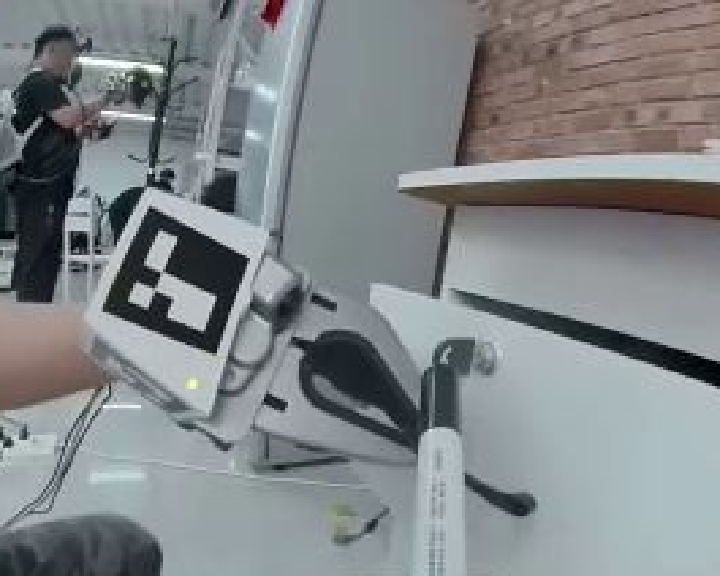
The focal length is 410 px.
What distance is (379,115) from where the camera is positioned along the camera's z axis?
1.178 metres

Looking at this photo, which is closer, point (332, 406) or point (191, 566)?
point (332, 406)

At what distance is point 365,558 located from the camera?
83.6 cm

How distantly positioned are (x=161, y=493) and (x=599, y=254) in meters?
1.189

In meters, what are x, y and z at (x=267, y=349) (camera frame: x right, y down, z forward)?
(-0.048, 0.030, 0.213)

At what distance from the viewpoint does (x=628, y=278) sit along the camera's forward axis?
0.747 ft

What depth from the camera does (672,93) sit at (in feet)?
2.372

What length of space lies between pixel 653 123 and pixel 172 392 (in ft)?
3.331

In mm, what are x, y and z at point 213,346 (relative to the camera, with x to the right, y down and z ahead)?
(-67, 25, 186)

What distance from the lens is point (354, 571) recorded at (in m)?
0.791

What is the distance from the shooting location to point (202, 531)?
88.1cm

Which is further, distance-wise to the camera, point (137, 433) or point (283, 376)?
point (137, 433)

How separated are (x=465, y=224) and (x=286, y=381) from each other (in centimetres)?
23.8

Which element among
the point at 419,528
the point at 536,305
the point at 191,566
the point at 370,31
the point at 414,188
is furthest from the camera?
the point at 370,31

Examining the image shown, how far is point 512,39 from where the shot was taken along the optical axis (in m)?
1.218

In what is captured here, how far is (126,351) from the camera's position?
0.170 metres

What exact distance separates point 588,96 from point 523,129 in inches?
8.90

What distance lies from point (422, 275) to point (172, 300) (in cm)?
118.0

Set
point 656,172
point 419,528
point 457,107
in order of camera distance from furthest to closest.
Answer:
point 457,107
point 656,172
point 419,528

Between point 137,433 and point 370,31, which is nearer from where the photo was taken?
point 370,31

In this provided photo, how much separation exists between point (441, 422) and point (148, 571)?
1.513ft

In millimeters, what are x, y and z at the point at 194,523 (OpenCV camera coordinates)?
(-438, 560, 907)

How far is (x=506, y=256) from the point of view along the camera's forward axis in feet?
1.082
